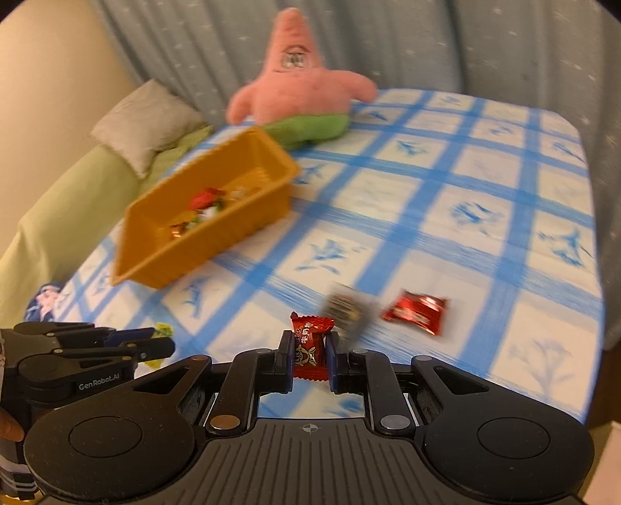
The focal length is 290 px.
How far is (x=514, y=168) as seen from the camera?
0.298m

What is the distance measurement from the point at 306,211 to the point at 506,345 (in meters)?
0.274

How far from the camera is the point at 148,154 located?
41.08 inches

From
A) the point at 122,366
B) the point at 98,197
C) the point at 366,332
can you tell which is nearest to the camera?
the point at 122,366

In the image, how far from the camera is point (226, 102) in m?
1.082

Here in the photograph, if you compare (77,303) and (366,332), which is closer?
(366,332)

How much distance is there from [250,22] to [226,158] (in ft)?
1.963

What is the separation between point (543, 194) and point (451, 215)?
0.134 meters

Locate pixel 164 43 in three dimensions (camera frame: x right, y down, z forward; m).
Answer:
(-0.634, -0.980, 0.855)

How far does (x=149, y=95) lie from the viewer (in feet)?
3.516

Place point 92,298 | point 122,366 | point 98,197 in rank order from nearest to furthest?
point 122,366 → point 92,298 → point 98,197

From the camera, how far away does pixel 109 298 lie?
0.396 meters

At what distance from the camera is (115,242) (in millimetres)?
509

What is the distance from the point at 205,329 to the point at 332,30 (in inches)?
29.97

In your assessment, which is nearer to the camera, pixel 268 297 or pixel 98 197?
pixel 268 297

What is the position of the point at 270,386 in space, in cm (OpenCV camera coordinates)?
(-1.3, 3.8, 8.9)

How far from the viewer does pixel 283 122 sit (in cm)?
41.4

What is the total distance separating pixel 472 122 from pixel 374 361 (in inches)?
19.21

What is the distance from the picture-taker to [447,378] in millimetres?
78

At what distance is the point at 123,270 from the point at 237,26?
2.789ft

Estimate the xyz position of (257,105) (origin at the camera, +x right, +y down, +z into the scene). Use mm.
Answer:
(-86, -265, 413)

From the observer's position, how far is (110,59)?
1010 millimetres
